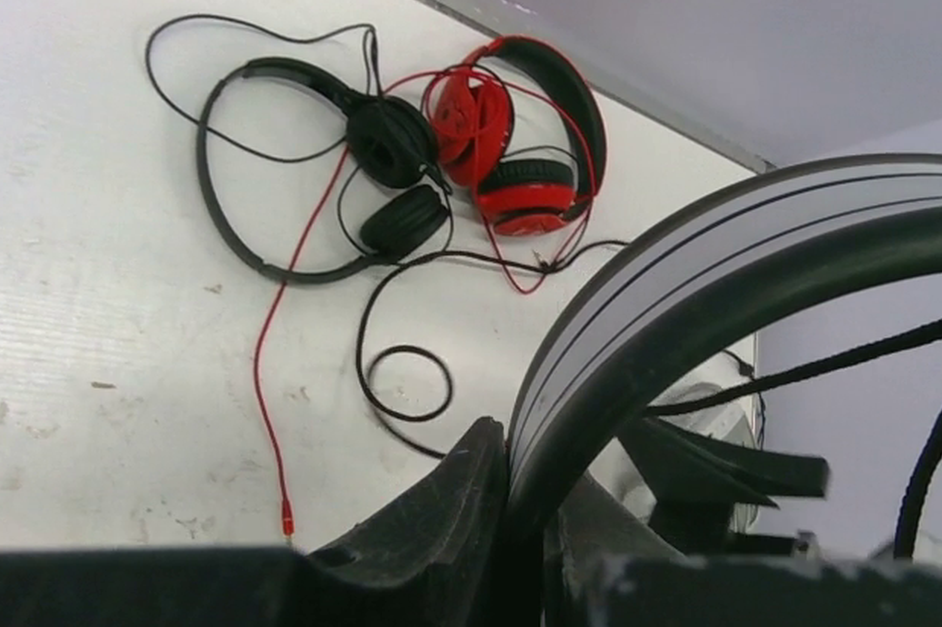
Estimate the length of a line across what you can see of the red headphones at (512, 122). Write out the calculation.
True size ~ 17.7 cm
Edge pixels: (463, 62), (585, 210)
Size in the image = sqrt((585 - 463)**2 + (210 - 62)**2) = 192 px
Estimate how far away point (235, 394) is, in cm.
46.1
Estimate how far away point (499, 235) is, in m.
0.611
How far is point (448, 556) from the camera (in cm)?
7.3
